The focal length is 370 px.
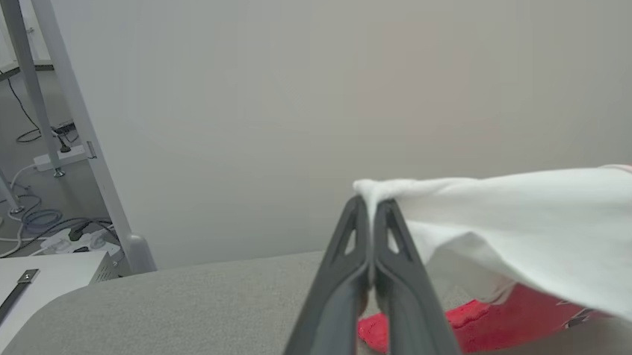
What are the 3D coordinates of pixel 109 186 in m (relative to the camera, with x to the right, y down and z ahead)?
(-0.385, 0.017, 0.723)

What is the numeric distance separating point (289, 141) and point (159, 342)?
38.1 centimetres

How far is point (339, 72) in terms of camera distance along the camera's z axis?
61.5 cm

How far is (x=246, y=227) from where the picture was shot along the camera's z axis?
0.78 m

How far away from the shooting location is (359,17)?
1.867 feet

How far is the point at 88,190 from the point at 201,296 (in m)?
1.14

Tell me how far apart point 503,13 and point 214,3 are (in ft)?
1.49

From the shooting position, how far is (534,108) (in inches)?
25.83

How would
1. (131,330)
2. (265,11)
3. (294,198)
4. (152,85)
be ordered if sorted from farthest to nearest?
(294,198)
(152,85)
(265,11)
(131,330)

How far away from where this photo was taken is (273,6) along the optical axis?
560 mm

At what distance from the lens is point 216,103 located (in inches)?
25.20

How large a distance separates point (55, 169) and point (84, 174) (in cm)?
11.4

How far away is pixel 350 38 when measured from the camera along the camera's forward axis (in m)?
0.59

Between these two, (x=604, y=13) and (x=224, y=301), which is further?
(x=604, y=13)

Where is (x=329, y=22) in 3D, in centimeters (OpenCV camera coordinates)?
(2.1, -24.3, 57.2)

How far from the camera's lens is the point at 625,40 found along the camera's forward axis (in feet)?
1.93

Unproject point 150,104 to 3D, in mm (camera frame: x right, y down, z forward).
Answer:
(-274, -122, 639)

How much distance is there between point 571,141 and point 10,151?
2090 millimetres

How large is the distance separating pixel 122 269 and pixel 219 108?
0.51 metres

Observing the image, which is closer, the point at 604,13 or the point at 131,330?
the point at 131,330

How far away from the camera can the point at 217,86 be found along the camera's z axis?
62.3cm

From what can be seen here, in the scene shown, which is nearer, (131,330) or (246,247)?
(131,330)

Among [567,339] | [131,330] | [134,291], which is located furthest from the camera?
[134,291]
